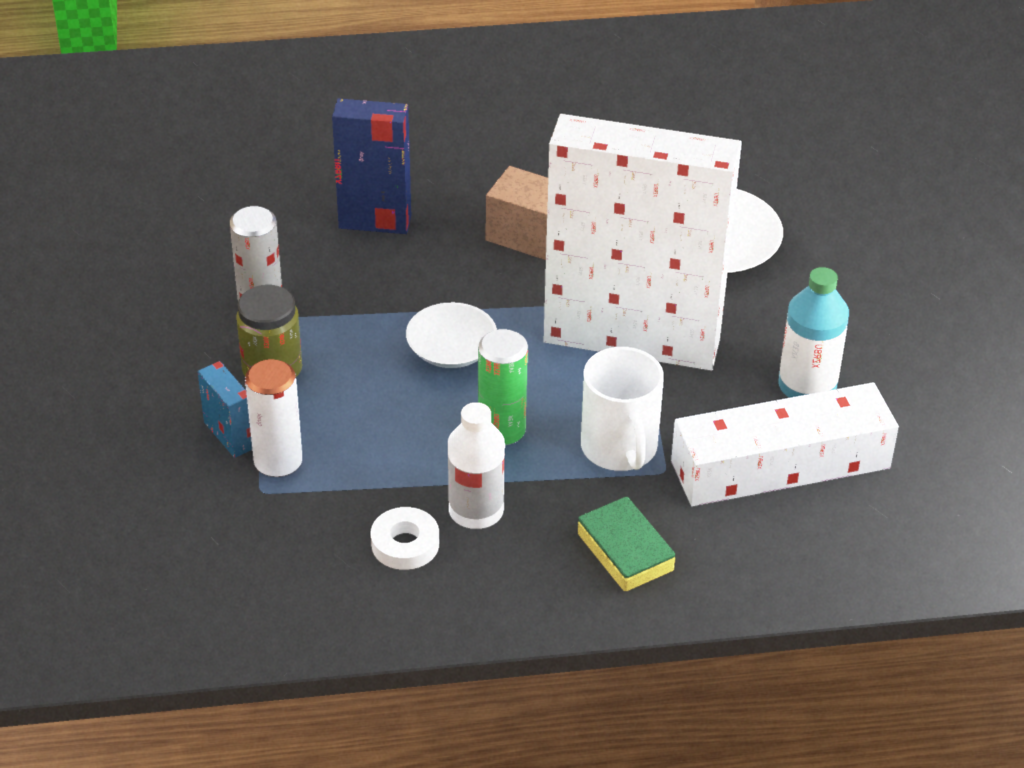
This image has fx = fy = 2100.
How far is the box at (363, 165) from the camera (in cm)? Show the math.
Physical span ~ 9.1 cm
Endpoints: (335, 167), (409, 164)
Apparent span = sqrt((409 - 335)**2 + (167 - 164)**2) = 74 px
Depth = focal length * physical span / apparent span = 2100 * 9.1 / 74 = 258.2 cm
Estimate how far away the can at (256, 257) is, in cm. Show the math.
Physical span ~ 9.1 cm
Endpoints: (251, 207), (259, 285)
Apparent span = sqrt((259 - 251)**2 + (285 - 207)**2) = 78 px
Depth = focal length * physical span / apparent span = 2100 * 9.1 / 78 = 245.0 cm
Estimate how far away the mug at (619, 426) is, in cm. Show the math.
Physical span ~ 13.5 cm
Endpoints: (617, 470), (625, 347)
Apparent span = sqrt((625 - 617)**2 + (470 - 347)**2) = 123 px
Depth = focal length * physical span / apparent span = 2100 * 13.5 / 123 = 230.5 cm
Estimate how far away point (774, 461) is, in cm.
225.9
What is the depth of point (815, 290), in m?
2.301
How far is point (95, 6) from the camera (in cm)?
389.5
